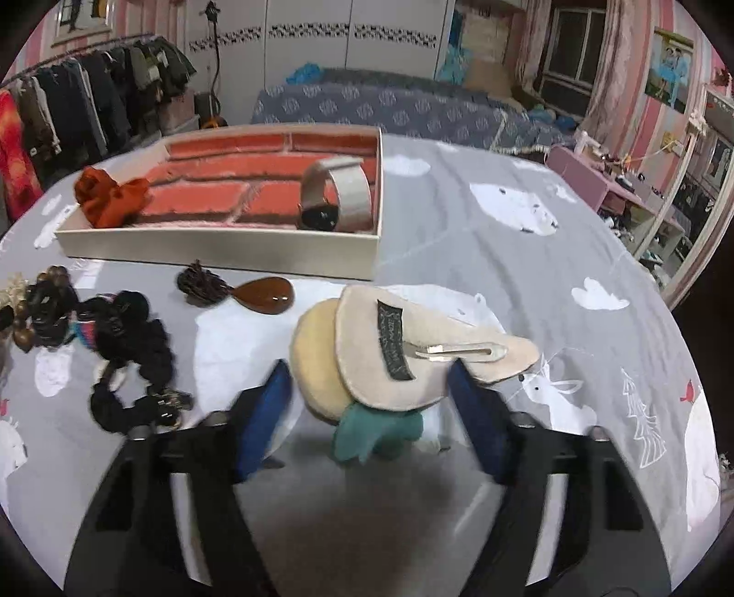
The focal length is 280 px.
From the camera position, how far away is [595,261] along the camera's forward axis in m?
0.219

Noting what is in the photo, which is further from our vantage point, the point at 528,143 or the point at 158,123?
the point at 158,123

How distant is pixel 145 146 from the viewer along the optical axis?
1.512 meters

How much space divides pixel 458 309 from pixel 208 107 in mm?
3310

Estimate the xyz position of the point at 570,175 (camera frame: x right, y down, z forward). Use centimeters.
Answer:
(113.0, -64.3, 116.7)

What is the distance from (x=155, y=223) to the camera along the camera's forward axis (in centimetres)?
20.5

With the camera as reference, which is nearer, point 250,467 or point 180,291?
point 250,467

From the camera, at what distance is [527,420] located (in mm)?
71

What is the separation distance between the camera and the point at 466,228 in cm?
22.3

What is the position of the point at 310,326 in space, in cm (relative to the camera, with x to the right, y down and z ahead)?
(-2.2, 1.3, 10.9)

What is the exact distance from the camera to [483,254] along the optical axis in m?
0.201

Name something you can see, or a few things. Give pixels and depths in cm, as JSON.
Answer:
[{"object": "felt hair clip", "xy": [412, 349], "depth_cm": 11.9}]

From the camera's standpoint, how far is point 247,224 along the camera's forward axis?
21.1 cm

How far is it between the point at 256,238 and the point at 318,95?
1288 mm

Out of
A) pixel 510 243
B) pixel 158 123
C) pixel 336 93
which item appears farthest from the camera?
pixel 158 123

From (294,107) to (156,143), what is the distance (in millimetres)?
1047

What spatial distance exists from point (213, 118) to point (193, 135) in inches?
112.67

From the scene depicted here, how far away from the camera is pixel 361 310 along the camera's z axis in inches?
4.18
